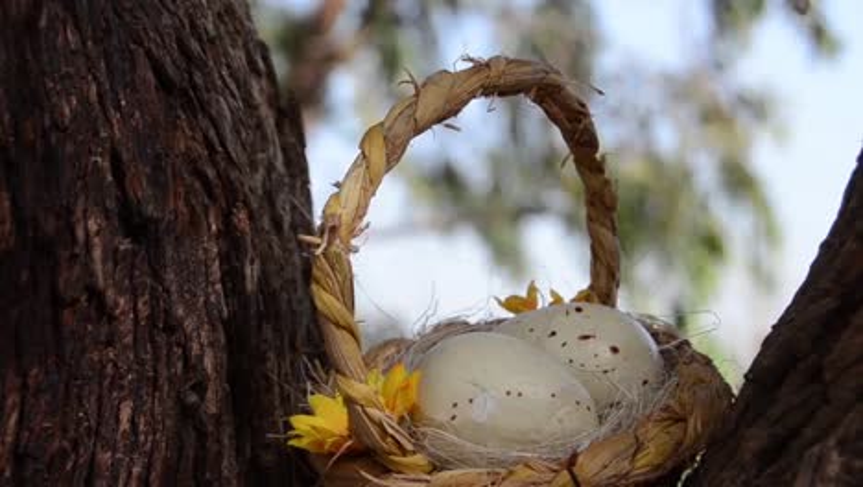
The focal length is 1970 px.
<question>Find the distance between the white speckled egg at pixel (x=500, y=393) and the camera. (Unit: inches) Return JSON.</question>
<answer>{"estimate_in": 17.3}</answer>
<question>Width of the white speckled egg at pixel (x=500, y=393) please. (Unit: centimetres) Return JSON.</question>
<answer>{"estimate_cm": 2.5}</answer>
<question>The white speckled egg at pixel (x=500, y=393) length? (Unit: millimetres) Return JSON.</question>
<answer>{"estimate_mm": 40}</answer>
